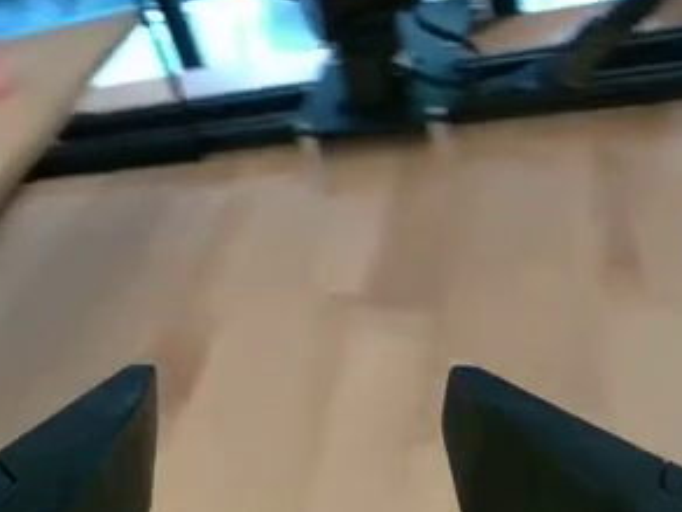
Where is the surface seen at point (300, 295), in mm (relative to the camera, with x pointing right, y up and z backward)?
(-29, -27, -512)

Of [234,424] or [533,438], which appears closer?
[533,438]

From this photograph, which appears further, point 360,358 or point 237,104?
point 237,104

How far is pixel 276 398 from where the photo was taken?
44.6cm

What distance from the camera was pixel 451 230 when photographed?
1.733 feet

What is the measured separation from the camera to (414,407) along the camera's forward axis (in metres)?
0.419

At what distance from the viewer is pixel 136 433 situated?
0.088 metres

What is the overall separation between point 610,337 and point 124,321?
317 mm

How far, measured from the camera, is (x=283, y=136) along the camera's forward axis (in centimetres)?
66.2

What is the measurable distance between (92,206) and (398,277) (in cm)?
31.6

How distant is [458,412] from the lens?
0.101 m

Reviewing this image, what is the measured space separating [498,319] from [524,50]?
0.273 metres

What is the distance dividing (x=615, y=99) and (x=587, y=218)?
0.129m

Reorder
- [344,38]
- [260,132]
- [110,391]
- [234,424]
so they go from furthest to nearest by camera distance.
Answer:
1. [260,132]
2. [344,38]
3. [234,424]
4. [110,391]

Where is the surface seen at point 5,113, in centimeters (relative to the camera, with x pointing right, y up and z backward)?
(-23.3, 10.0, -50.1)

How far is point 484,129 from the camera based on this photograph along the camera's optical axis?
2.011 feet

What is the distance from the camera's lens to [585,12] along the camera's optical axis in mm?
712

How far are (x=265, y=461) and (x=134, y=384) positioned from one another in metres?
0.332

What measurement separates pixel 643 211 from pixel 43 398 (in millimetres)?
407

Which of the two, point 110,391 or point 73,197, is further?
point 73,197

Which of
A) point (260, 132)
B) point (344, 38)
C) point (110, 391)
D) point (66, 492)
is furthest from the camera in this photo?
point (260, 132)

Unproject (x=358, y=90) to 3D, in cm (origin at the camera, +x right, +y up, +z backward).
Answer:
(1.1, 13.4, -62.4)

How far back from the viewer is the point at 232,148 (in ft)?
2.228
